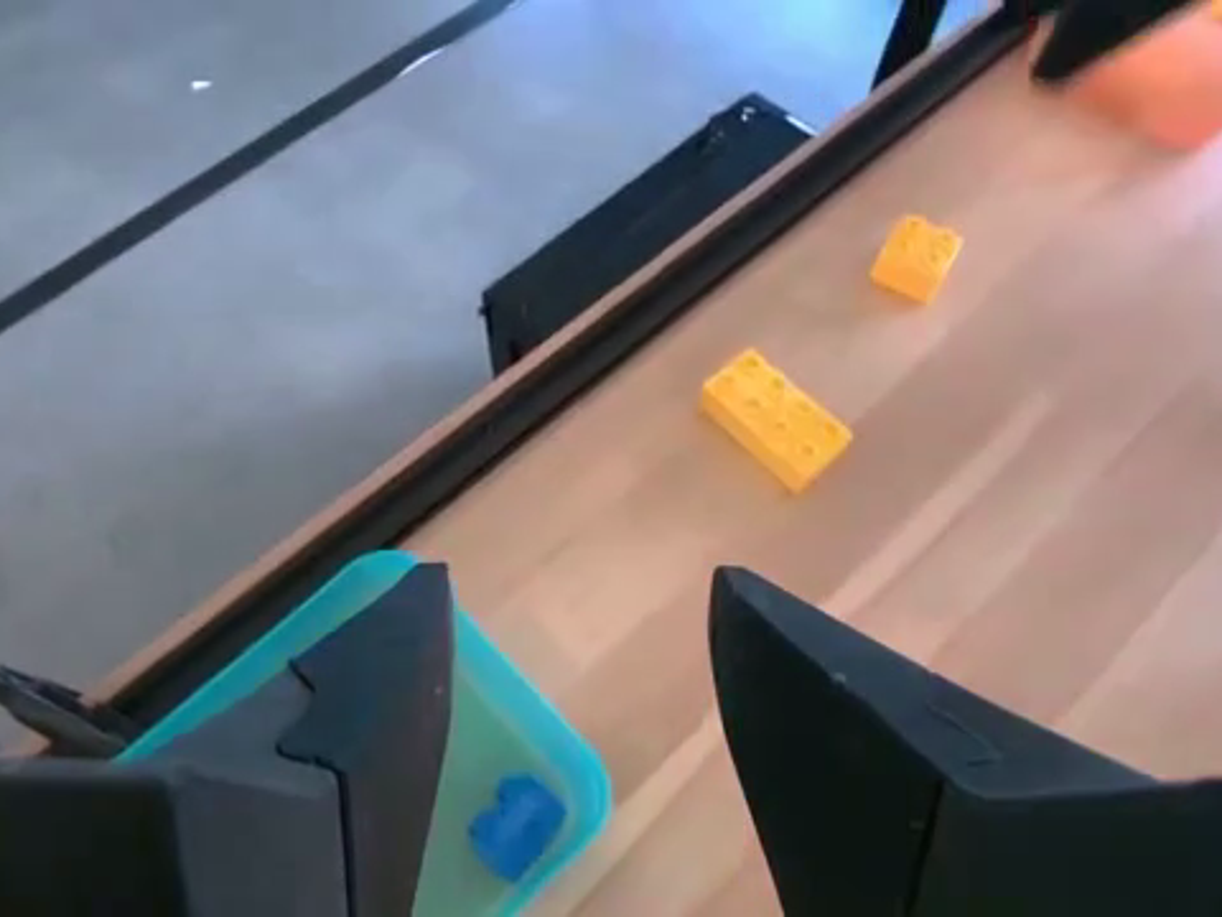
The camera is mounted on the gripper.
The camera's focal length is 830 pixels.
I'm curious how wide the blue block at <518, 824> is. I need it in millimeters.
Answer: Around 22 mm
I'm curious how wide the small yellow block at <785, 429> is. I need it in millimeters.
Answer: Around 36 mm
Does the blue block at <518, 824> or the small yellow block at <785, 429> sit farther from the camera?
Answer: The small yellow block
